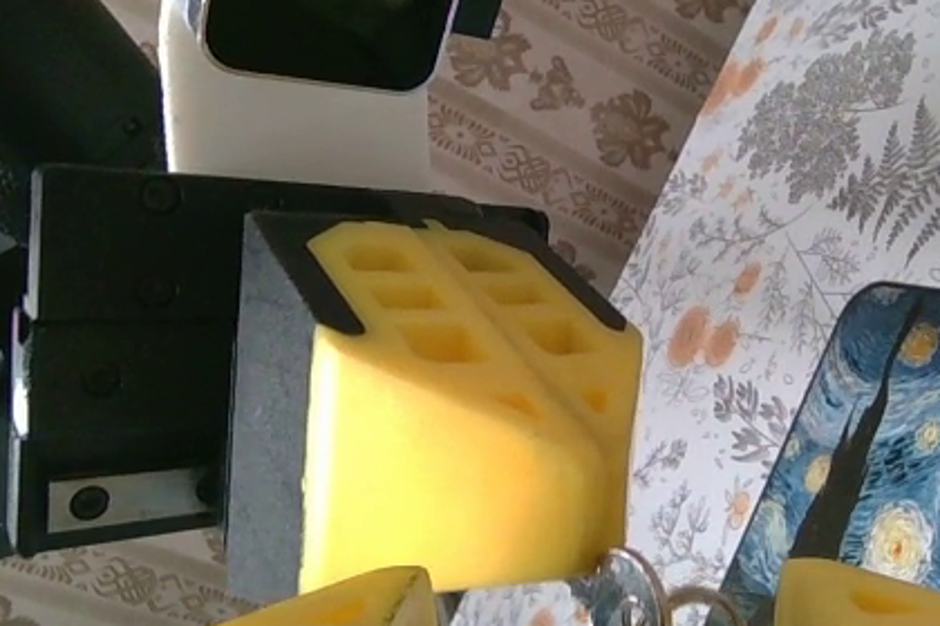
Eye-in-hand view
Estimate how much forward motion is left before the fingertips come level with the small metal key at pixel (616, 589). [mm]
5
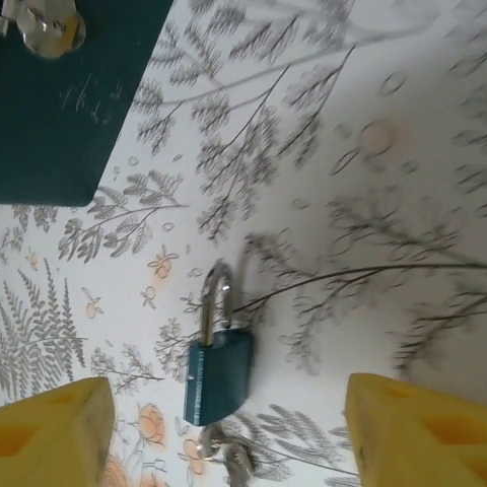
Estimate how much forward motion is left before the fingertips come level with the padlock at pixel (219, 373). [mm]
23
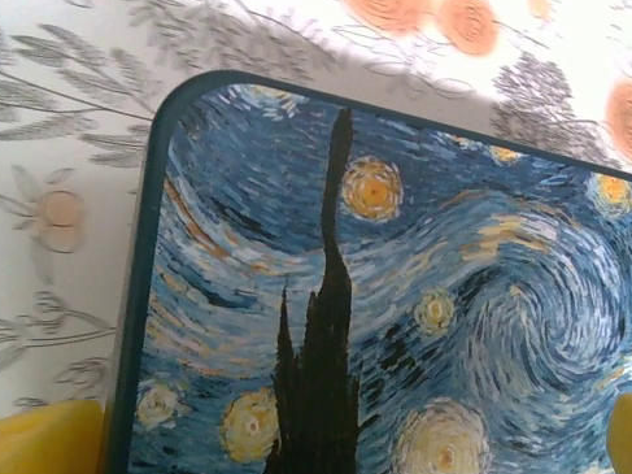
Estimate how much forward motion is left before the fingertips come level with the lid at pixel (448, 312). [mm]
16
